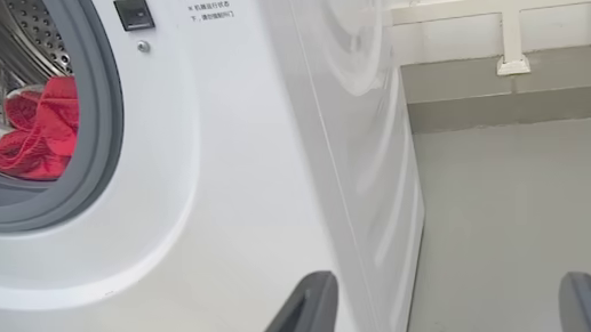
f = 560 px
(1) What's farther from the viewpoint: pixel (104, 148) or pixel (461, 226)?
Solution: Pixel (461, 226), I'd say.
(2) Now find how far pixel (224, 278) is from pixel (25, 38). (Unit: inches)
Solution: Roughly 16.7 in in a straight line.
(3) Could you work out the distance between pixel (461, 226) and pixel (50, 205) in inches?
Solution: Looks like 20.9 in.
(4) Need to know the nearer one: pixel (50, 205) or pixel (25, 38).
Solution: Pixel (50, 205) is closer.
